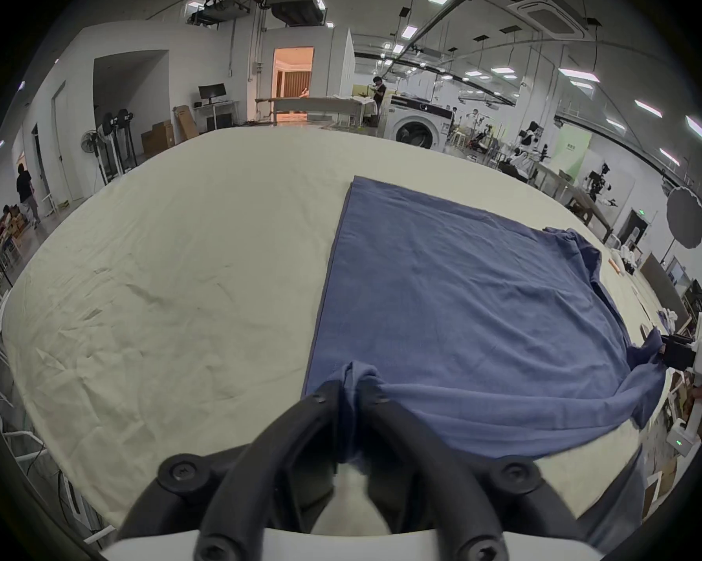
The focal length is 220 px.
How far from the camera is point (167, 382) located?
0.111 metres

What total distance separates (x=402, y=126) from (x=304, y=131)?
1.379 meters

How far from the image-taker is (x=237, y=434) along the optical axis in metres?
0.103

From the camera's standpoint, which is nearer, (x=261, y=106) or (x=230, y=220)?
(x=230, y=220)

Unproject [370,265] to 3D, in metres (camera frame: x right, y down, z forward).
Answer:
(0.019, -0.014, 0.214)

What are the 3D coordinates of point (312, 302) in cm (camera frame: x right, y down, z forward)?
(-3.1, 1.8, 17.9)

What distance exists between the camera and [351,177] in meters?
0.392

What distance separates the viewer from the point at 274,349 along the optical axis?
14.6 cm

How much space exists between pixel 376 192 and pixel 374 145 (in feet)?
1.552

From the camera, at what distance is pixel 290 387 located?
5.14 inches

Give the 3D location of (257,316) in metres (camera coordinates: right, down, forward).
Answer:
(-0.073, 0.028, 0.162)

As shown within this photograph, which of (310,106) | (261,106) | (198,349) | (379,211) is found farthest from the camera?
(261,106)

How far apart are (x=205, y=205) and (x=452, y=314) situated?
13.62 inches

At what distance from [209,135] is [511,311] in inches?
44.75

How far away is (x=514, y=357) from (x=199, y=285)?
29.8 centimetres

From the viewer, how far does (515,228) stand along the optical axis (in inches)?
13.32

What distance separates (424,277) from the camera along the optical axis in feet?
0.697

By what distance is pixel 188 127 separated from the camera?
10.787 feet

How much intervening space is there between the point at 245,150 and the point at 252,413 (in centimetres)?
62.8

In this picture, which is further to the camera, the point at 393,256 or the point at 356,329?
the point at 393,256

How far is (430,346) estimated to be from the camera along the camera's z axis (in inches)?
6.60

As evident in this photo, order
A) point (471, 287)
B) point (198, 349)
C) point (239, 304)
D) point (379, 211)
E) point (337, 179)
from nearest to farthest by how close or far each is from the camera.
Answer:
point (198, 349), point (239, 304), point (471, 287), point (379, 211), point (337, 179)

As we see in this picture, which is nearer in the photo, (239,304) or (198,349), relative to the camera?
(198,349)
